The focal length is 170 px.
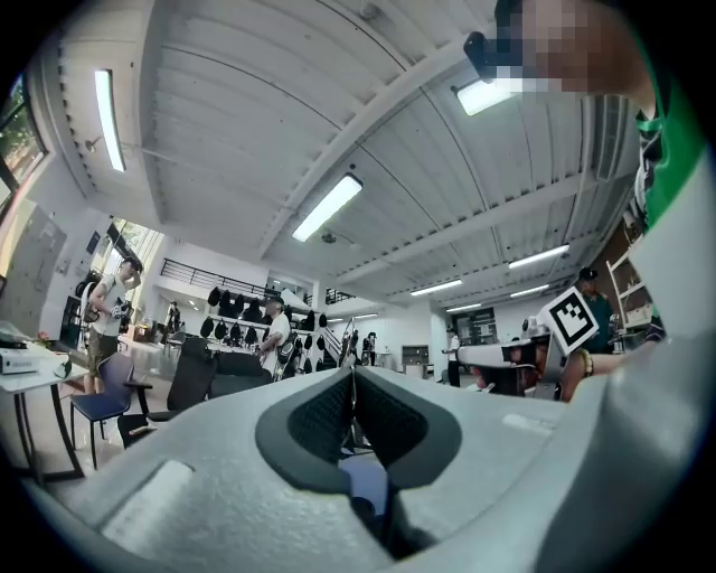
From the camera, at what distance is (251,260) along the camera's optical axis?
2.96 m

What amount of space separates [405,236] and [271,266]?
260.0 cm

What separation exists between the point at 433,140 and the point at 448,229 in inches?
55.79

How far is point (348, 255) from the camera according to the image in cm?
325.3

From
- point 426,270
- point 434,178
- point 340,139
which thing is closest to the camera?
point 340,139

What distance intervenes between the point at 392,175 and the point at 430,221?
3.179ft

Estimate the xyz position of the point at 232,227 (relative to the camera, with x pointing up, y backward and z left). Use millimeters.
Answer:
(948, -2391, 2037)

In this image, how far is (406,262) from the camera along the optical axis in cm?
340.8

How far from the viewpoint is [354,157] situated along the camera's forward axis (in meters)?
1.45

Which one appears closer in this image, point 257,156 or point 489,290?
point 257,156

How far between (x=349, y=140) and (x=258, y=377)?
2.07 meters

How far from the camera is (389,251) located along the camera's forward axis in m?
3.05

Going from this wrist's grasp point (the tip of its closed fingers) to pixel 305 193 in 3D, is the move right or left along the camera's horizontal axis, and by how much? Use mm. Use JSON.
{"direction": "left", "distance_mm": 528}

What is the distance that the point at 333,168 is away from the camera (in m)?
1.57

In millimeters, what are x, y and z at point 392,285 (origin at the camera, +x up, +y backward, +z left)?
(-39, -4624, -1043)

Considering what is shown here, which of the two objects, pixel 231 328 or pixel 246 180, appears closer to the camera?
pixel 246 180

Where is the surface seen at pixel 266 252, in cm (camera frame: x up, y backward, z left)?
(64.2, -313.1, 174.5)

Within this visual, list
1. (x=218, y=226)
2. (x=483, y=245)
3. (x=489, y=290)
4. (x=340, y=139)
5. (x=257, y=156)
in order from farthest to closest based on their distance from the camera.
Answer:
(x=489, y=290) → (x=483, y=245) → (x=218, y=226) → (x=257, y=156) → (x=340, y=139)

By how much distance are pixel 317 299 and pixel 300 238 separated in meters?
1.86

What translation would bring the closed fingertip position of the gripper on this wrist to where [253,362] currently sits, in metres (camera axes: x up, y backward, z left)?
(-0.556, -1.038, 0.800)

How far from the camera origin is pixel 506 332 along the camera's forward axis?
14.127 ft

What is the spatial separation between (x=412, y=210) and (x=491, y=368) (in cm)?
229.4

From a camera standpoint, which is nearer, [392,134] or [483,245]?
[392,134]

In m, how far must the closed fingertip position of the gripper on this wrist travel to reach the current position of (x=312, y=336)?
3.06

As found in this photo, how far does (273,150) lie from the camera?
1324mm

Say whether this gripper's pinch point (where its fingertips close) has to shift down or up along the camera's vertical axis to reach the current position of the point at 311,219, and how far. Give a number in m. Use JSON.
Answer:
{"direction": "up", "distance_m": 0.783}

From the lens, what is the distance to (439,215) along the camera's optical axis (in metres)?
2.14
